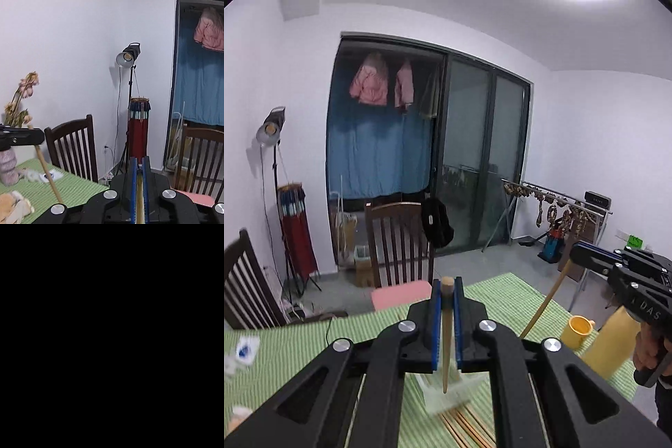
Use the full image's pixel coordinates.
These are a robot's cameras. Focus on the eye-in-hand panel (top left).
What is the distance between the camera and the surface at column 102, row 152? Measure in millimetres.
1795 millimetres.
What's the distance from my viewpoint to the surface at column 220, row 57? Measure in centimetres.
239.1 centimetres.
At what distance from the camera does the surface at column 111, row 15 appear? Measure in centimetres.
157.7 centimetres.
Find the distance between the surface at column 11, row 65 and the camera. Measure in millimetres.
798 millimetres.
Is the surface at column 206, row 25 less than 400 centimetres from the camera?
Yep.
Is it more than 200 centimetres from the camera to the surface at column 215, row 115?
Yep.
